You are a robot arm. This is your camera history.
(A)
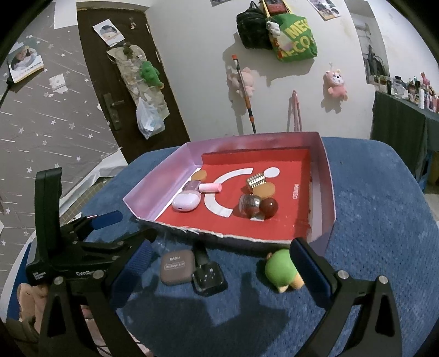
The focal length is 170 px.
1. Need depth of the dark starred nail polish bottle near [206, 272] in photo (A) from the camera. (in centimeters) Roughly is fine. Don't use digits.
Eighteen centimetres.
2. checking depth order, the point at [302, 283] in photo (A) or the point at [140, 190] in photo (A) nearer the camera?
The point at [302, 283] in photo (A).
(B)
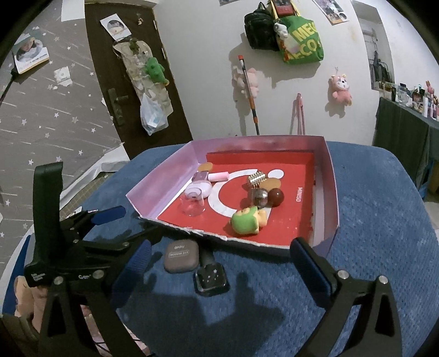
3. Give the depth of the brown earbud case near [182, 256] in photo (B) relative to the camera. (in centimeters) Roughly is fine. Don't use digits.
Twenty-one centimetres.
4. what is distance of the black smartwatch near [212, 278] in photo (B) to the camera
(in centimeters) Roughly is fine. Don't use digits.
Seventeen centimetres.
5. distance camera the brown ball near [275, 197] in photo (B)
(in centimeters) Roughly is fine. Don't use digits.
Twenty-four centimetres.
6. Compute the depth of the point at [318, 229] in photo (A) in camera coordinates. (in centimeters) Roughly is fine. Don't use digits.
Nineteen centimetres.
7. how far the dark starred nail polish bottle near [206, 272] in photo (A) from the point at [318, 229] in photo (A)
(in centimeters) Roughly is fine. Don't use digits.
Fifteen centimetres.
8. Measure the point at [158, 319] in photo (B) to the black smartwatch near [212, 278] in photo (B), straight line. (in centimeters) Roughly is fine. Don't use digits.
Nine centimetres.
